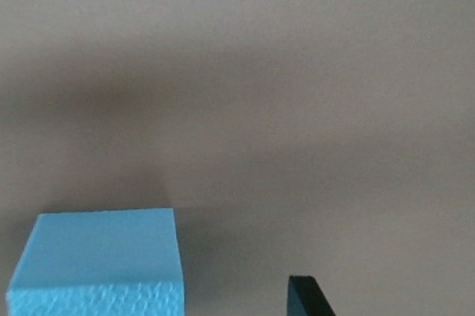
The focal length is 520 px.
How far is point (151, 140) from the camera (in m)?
0.213
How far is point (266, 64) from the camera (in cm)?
20.8
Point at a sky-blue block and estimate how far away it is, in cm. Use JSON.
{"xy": [95, 291], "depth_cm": 15.1}
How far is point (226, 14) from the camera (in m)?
0.203
